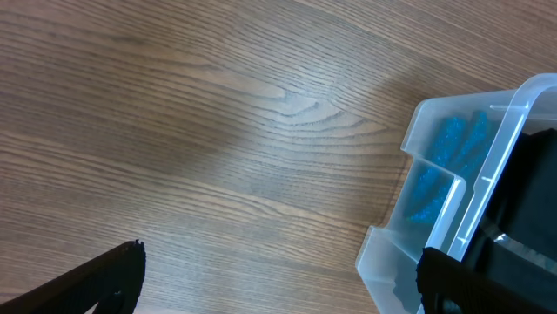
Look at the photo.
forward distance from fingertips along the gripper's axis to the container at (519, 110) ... 12.6 cm
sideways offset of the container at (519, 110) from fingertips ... right by 17.3 cm
